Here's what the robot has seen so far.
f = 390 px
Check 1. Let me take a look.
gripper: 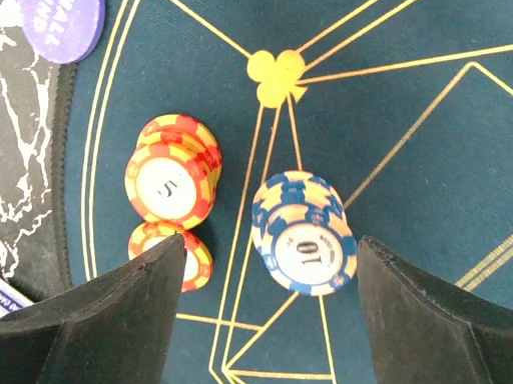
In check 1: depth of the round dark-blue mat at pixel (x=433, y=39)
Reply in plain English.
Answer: The round dark-blue mat at pixel (x=433, y=39) lies at roughly 13.4 cm from the camera.
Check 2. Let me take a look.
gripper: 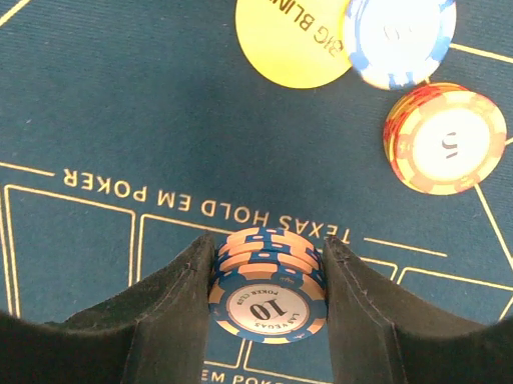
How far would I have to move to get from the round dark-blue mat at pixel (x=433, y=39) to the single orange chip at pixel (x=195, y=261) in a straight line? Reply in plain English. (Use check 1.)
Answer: The Euclidean distance from the round dark-blue mat at pixel (x=433, y=39) to the single orange chip at pixel (x=195, y=261) measures 13.3 cm.
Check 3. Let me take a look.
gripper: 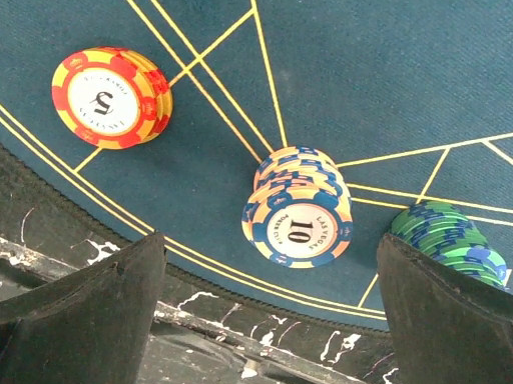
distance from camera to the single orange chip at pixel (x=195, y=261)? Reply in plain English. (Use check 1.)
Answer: The single orange chip at pixel (x=195, y=261) lies at roughly 18.2 cm from the camera.
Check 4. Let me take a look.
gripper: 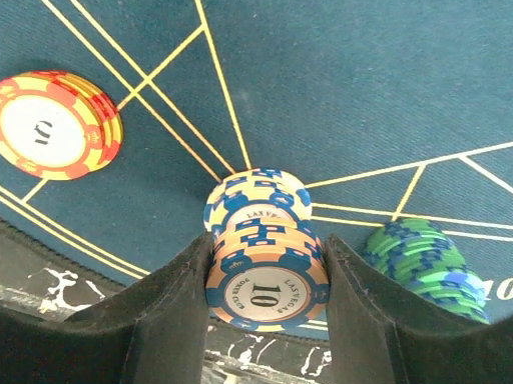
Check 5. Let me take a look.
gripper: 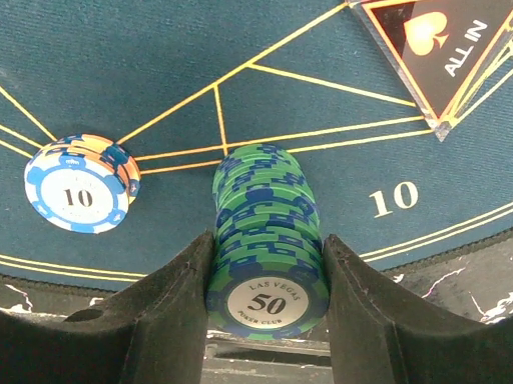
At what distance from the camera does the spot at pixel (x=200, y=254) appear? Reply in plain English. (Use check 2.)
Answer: The spot at pixel (x=200, y=254) has a depth from the camera of 12.1 cm.
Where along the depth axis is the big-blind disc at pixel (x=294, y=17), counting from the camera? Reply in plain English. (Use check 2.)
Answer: The big-blind disc at pixel (x=294, y=17) has a depth from the camera of 13.8 cm.
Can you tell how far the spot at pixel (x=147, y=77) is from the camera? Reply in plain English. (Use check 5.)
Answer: Measured from the camera, the spot at pixel (x=147, y=77) is 15.0 cm away.
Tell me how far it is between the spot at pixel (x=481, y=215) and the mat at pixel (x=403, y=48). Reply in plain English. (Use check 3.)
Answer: The spot at pixel (x=481, y=215) and the mat at pixel (x=403, y=48) are 9.6 cm apart.
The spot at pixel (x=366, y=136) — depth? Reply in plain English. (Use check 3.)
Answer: From where the picture was taken, the spot at pixel (x=366, y=136) is about 16.8 cm away.
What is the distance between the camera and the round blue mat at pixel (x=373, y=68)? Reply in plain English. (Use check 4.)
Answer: The range from the camera to the round blue mat at pixel (x=373, y=68) is 13.7 cm.
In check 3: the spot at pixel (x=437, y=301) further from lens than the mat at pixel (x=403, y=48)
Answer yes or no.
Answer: no
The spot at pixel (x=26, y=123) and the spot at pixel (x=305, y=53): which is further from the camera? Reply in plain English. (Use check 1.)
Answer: Comparing the spot at pixel (x=305, y=53) and the spot at pixel (x=26, y=123), the more distant object is the spot at pixel (x=26, y=123).
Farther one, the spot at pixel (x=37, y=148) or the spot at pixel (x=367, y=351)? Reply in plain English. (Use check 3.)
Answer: Between the spot at pixel (x=37, y=148) and the spot at pixel (x=367, y=351), the object deeper in the scene is the spot at pixel (x=367, y=351).
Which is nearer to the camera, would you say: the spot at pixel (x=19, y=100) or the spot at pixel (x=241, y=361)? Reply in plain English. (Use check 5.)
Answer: Of the spot at pixel (x=19, y=100) and the spot at pixel (x=241, y=361), the shallower in depth is the spot at pixel (x=19, y=100).
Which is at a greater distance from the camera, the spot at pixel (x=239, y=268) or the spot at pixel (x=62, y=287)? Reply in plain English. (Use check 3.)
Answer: As for the spot at pixel (x=239, y=268) and the spot at pixel (x=62, y=287), the farther away is the spot at pixel (x=239, y=268).
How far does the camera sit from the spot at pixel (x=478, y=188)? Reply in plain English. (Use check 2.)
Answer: In camera coordinates, the spot at pixel (x=478, y=188) has a depth of 16.4 cm.
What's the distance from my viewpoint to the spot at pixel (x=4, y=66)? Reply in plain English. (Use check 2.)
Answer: In camera coordinates, the spot at pixel (x=4, y=66) has a depth of 15.6 cm.
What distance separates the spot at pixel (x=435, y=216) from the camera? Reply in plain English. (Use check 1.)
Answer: The z-distance from the camera to the spot at pixel (x=435, y=216) is 15.5 cm.
